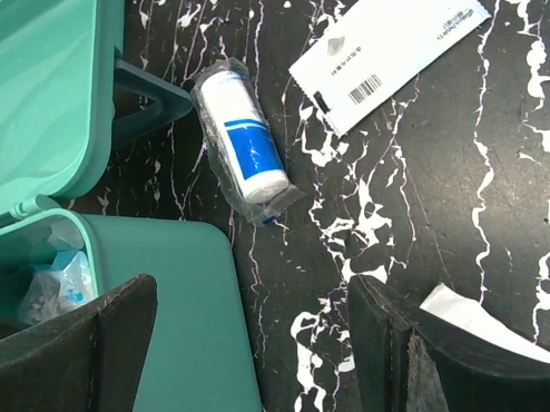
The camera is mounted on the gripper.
Operator: Work out which of point (27,292) and point (315,218) is closer to the camera. Return JSON.
Robot: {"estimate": "point (315,218)"}
Operator: how far away is point (247,143) from the camera in this shot
(in cm) Return JSON.
Robot: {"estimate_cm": 26.7}
Operator: Please report the distance between the lens and point (282,270). (in cm) Return JSON.
Robot: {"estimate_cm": 28.3}
Operator: How far apart are point (247,143) and point (401,242) in real space, point to point? (in cm) Return JSON.
Robot: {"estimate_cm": 10.8}
Operator: Tell me the distance between point (282,270) and point (519,368). (in cm) Return JSON.
Robot: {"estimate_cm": 22.2}
Operator: How far away from the viewer does point (107,13) sit? (in cm) Return JSON.
Robot: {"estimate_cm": 23.9}
